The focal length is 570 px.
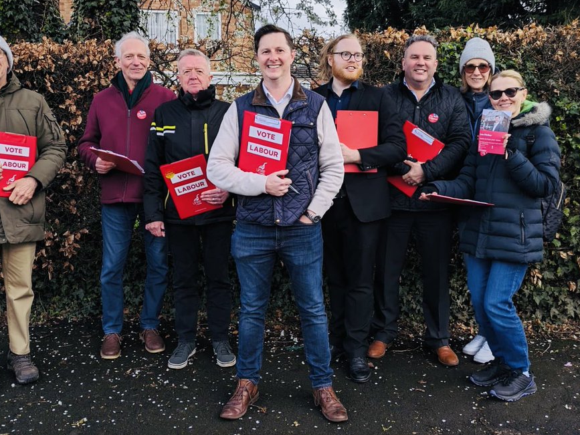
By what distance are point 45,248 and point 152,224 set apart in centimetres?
169

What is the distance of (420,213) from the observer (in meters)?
4.30

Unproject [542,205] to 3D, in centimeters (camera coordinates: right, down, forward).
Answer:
(164, -8, 378)

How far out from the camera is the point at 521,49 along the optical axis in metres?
4.94

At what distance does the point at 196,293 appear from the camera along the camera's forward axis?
441 centimetres

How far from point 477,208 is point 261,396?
196 centimetres

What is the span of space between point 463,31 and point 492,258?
7.53 feet

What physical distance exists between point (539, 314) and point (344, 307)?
7.06 ft

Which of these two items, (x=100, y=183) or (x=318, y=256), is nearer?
(x=318, y=256)

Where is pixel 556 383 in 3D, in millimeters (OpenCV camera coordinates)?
(1894, 1181, 4209)

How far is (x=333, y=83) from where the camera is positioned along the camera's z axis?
13.3 ft

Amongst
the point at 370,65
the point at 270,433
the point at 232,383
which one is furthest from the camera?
the point at 370,65

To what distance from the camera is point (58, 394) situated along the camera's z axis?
391cm

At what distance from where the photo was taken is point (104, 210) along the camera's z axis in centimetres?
450

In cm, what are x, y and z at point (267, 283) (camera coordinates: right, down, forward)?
(-14, 42, 360)

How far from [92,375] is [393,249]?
8.07ft

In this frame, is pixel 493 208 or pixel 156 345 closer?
pixel 493 208

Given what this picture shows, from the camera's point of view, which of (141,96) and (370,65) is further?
(370,65)

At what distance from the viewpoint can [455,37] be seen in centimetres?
500

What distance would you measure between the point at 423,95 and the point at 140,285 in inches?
123

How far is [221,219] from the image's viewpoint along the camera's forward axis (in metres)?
4.12

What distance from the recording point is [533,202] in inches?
147

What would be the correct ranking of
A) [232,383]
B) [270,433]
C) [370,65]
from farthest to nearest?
[370,65], [232,383], [270,433]
